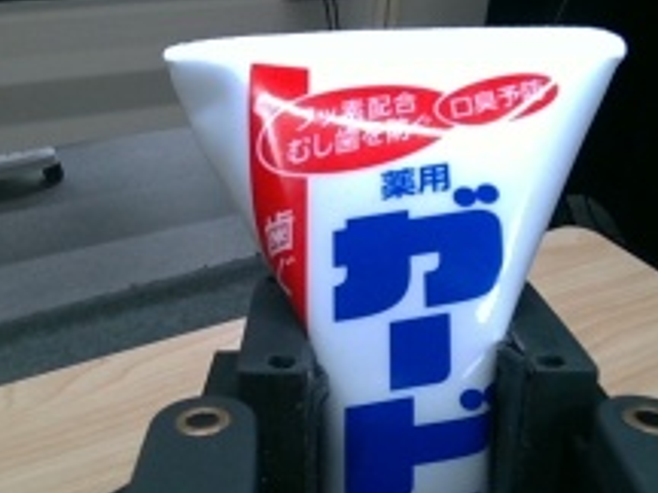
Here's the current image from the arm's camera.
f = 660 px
Prompt: Locate a tube and estimate the distance from the camera (mm).
Response: (409, 293), 82mm

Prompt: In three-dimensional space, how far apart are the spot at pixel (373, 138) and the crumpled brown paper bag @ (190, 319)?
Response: There isn't a crumpled brown paper bag in this view.

Prompt: What is the depth value of the spot at pixel (102, 199)?
Response: approximately 1635mm

Prompt: Which one is more in the foreground, the spot at pixel (357, 101) or the spot at pixel (108, 174)?
Response: the spot at pixel (357, 101)

